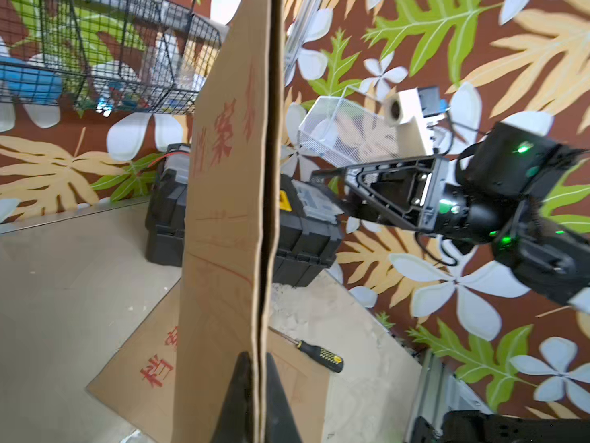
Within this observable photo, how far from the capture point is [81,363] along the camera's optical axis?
347mm

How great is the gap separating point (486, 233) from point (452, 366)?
1.820ft

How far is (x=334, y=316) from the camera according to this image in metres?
0.678

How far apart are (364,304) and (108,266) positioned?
67.9 cm

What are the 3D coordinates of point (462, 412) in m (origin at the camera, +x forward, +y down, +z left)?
(0.464, 0.276, -0.253)

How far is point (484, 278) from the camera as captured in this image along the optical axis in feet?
2.162

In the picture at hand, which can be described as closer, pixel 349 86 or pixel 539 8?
pixel 539 8

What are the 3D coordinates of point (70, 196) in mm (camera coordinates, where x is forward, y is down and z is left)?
(508, -48, 475)

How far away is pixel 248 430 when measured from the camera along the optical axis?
2.63 inches

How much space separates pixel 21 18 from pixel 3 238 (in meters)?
0.328

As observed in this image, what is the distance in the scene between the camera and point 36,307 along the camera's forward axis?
0.361 meters

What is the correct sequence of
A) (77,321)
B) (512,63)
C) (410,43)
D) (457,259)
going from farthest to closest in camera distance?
(457,259)
(410,43)
(512,63)
(77,321)

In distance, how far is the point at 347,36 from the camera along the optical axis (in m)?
0.689

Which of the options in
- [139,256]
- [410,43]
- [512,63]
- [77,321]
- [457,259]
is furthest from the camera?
[457,259]

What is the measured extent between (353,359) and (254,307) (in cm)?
61.1

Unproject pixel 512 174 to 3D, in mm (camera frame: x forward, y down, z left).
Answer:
(301, -44, -213)

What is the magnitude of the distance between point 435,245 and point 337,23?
56.6cm

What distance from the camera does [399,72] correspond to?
647mm

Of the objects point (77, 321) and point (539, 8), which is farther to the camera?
point (539, 8)

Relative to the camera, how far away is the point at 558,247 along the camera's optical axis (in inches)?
12.00

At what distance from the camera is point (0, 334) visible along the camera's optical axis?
1.041ft

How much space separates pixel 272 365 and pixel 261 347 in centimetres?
1.4

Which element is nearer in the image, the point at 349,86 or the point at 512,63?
the point at 512,63
